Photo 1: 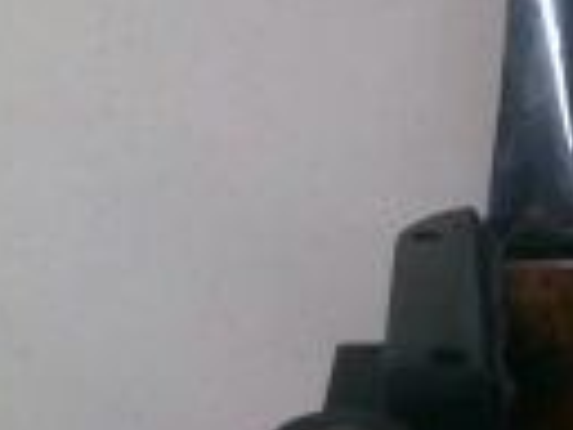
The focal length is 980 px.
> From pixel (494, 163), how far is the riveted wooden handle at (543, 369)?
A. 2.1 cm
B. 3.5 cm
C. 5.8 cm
A. 2.1 cm
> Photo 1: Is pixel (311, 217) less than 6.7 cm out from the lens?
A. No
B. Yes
A. No
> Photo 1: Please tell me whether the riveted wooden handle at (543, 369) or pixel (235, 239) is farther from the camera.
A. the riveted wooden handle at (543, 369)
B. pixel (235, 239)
B. pixel (235, 239)
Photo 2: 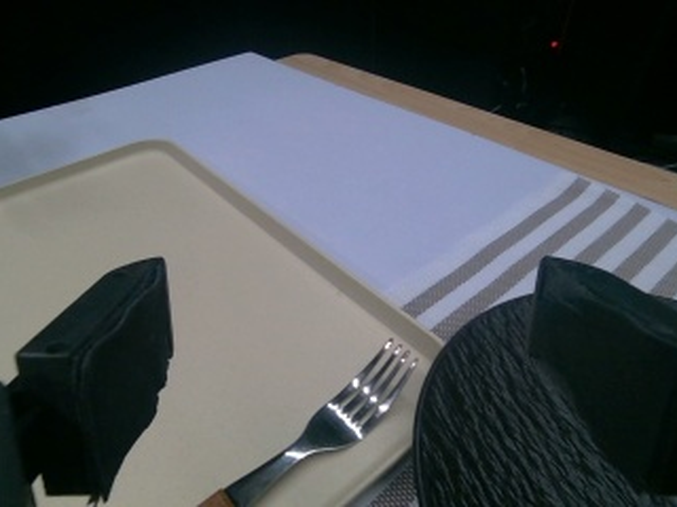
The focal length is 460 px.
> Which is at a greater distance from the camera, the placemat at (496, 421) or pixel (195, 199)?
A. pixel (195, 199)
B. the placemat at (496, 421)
A. pixel (195, 199)
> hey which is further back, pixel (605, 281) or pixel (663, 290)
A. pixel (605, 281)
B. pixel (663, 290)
B. pixel (663, 290)
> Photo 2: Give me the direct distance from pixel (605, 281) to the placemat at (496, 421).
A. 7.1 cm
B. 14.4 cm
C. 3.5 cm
B. 14.4 cm
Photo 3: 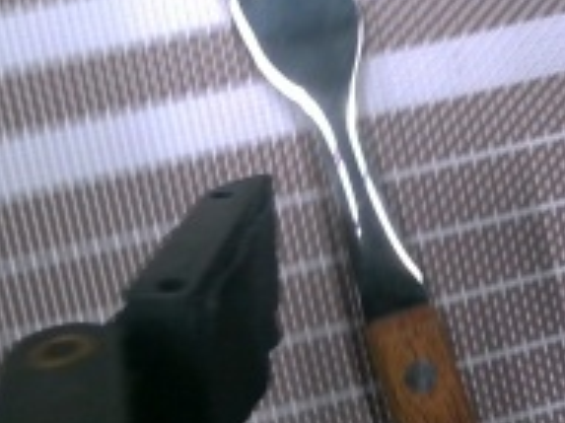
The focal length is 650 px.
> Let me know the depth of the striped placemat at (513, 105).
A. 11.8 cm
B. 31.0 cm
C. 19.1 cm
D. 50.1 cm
A. 11.8 cm
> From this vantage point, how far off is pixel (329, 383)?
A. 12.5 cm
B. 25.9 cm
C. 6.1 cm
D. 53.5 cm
A. 12.5 cm
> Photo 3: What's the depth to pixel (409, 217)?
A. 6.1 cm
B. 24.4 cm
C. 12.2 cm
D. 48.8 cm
C. 12.2 cm
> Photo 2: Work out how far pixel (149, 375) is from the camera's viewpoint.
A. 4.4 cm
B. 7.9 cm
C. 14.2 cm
B. 7.9 cm
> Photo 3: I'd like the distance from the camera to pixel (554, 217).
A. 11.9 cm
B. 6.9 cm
A. 11.9 cm
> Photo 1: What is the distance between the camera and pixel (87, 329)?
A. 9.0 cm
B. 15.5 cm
B. 15.5 cm
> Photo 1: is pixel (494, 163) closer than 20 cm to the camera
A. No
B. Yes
B. Yes
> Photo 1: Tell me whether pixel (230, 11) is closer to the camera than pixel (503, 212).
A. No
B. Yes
A. No
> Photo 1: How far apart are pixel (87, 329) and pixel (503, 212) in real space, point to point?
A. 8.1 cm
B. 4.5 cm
A. 8.1 cm
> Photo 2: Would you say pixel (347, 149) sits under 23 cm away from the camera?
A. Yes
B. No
B. No
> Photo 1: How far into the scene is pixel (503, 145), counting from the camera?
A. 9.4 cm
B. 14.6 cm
A. 9.4 cm
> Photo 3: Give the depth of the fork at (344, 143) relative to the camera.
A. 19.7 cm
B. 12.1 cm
B. 12.1 cm
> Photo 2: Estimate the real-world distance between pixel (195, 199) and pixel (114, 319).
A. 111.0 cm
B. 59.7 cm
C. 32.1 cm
C. 32.1 cm
